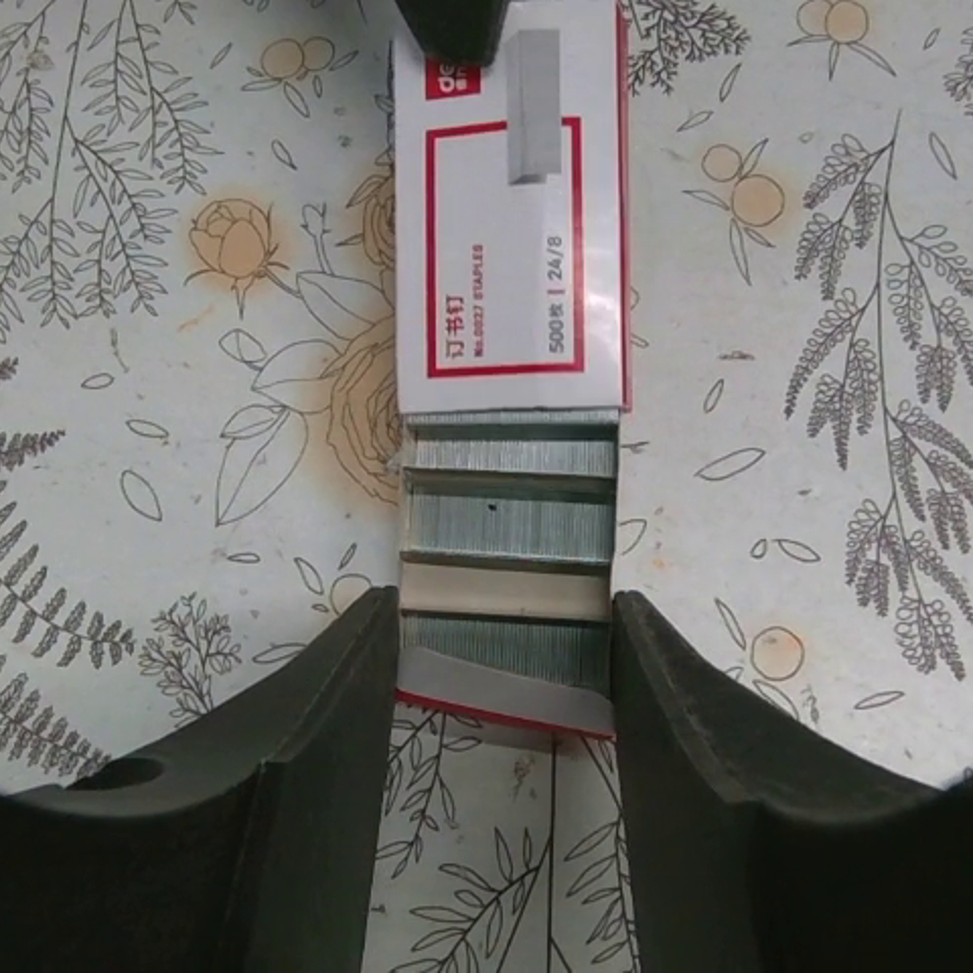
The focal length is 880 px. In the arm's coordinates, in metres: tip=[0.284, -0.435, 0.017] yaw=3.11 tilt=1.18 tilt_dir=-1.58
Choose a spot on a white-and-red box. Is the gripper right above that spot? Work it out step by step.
White-and-red box: at (513, 264)
Spot straight below the gripper: (509, 606)
Error right in the image ≈ 0.002 m
Error up in the image ≈ 0.053 m
Image right, in the arm's axes = (cos(yaw), sin(yaw)) = (cos(3.11), sin(3.11)) = (-1.000, 0.032)
Image up, in the arm's axes = (-sin(yaw), cos(yaw)) = (-0.032, -1.000)
Move = error right × image right + error up × image up = 0.002 × (-1.000, 0.032) + 0.053 × (-0.032, -1.000) = (-0.004, -0.053) m
New position = tip + move = (0.284, -0.435) + (-0.004, -0.053) = (0.280, -0.488) m
Distance to move = √((-0.004)² + (-0.053)²) = 0.053 m
Lined up (within 0.02 m)? 0.053 ≥ 0.02, so no
